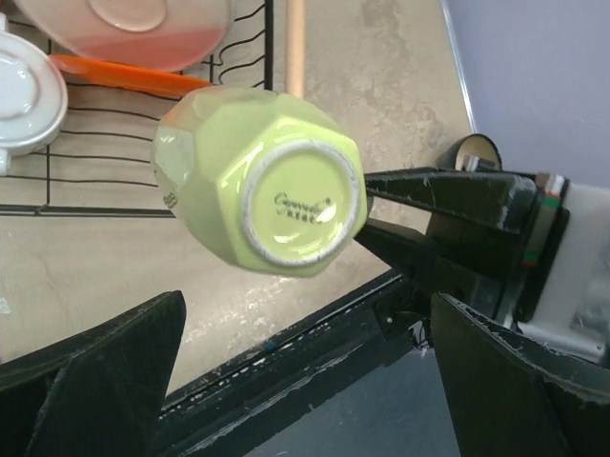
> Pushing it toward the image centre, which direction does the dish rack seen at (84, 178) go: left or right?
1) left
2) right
2) right
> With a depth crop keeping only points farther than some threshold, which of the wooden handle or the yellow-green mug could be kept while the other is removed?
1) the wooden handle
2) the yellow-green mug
1) the wooden handle
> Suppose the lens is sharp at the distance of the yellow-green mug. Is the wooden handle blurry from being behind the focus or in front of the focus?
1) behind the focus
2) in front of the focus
1) behind the focus
